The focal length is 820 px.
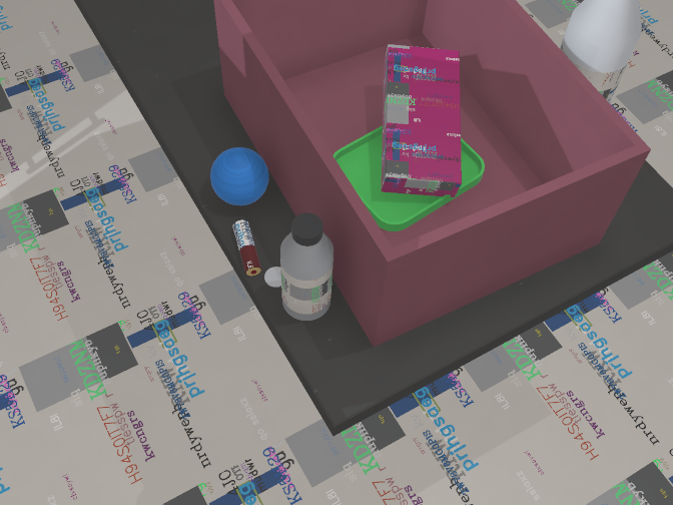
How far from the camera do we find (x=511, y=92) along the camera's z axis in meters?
0.981

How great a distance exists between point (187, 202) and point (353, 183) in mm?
801

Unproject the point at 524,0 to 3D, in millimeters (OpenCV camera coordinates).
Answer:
(479, -643, 2091)

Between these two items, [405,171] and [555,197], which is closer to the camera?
[555,197]

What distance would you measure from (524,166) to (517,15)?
7.38 inches

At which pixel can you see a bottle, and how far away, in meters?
[306, 269], 0.800 meters

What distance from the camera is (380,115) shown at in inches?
41.11

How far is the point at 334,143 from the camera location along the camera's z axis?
1016 mm

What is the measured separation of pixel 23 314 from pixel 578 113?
3.672ft

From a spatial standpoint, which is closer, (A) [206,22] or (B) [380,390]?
(B) [380,390]

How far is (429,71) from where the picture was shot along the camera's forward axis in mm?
985

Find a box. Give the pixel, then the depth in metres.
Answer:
(421, 121), 0.959 metres

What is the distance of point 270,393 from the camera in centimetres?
148.9

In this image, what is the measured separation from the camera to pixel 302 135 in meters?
0.816

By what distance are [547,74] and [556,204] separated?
17.8 cm

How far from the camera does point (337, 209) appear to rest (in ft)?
2.644

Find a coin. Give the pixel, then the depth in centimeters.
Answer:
(273, 277), 91.1 centimeters

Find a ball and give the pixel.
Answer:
(239, 176)

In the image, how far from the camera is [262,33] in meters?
0.989

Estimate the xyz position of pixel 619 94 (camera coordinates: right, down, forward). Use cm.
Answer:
(66.6, -37.1, 192.4)
